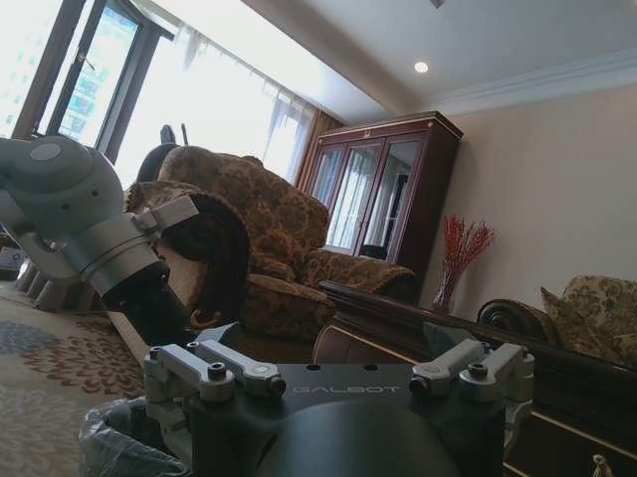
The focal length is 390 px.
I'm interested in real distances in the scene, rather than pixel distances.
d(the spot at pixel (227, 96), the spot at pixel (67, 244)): 3.86 m.
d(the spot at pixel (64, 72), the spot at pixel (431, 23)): 2.97 m.
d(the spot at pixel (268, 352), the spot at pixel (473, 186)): 2.51 m.
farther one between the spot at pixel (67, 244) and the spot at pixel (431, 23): The spot at pixel (431, 23).
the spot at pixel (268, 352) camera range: 1.42 m.
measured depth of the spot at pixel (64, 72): 3.19 m.
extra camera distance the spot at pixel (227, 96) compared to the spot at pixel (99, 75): 0.52 m.
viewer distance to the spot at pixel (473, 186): 3.24 m.
